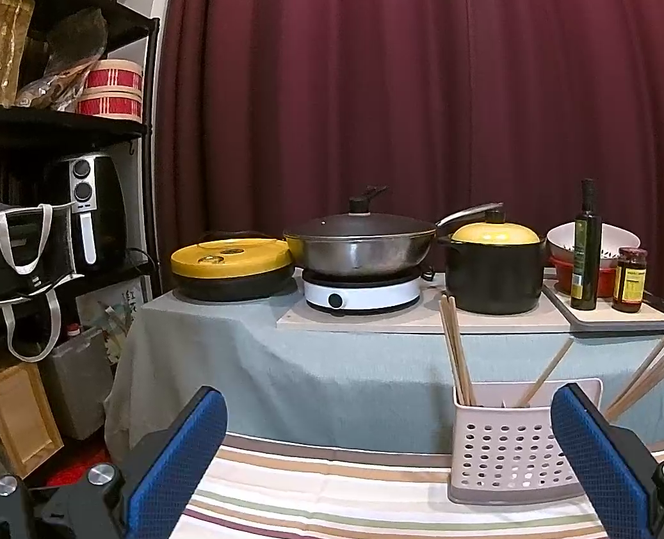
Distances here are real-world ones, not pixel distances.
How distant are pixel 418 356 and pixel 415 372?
0.108ft

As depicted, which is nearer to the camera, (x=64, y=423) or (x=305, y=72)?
(x=64, y=423)

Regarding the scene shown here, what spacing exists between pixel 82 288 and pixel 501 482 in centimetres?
94.0

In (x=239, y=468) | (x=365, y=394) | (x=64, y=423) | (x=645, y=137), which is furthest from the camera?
(x=645, y=137)

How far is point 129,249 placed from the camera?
1067mm

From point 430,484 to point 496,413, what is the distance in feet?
0.530

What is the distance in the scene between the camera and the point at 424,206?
3.678 feet

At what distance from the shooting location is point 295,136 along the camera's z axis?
113.4cm

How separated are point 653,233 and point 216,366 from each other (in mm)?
1222

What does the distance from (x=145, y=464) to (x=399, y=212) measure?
1.102m

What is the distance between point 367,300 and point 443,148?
0.594m

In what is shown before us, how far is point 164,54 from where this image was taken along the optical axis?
42.87 inches

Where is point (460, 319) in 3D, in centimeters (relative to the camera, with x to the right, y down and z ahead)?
(24.9, 9.8, 73.6)

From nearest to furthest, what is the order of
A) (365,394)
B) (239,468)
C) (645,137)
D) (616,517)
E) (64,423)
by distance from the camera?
(616,517), (239,468), (365,394), (64,423), (645,137)

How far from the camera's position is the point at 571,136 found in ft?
3.073

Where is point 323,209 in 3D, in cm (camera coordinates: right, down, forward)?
(-2.9, -18.2, 119.8)

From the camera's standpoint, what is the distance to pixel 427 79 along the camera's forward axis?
1045mm

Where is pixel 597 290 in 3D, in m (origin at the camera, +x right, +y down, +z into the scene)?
(0.537, 0.040, 0.674)

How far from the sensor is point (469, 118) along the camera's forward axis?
1010 mm

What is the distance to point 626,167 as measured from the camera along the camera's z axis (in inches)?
34.73

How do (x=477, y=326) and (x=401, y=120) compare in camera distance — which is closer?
(x=477, y=326)

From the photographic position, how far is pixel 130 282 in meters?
1.017

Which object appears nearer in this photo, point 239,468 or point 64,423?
point 239,468
